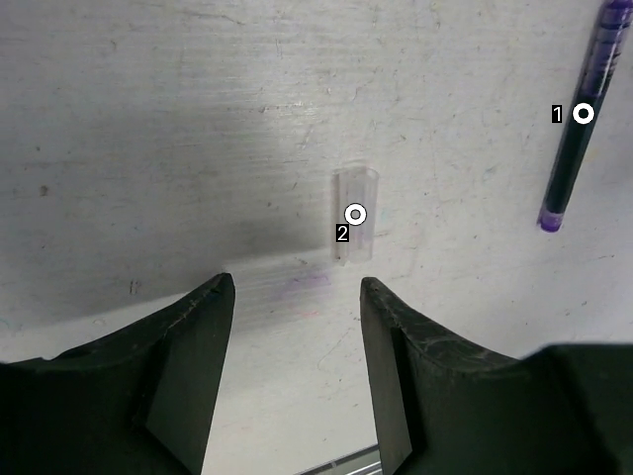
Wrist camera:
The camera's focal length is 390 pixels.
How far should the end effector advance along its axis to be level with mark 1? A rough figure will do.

71 mm along the approach axis.

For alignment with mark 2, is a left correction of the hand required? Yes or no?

no

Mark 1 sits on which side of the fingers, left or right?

From what I can see, right.

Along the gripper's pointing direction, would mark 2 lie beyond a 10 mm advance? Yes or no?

yes

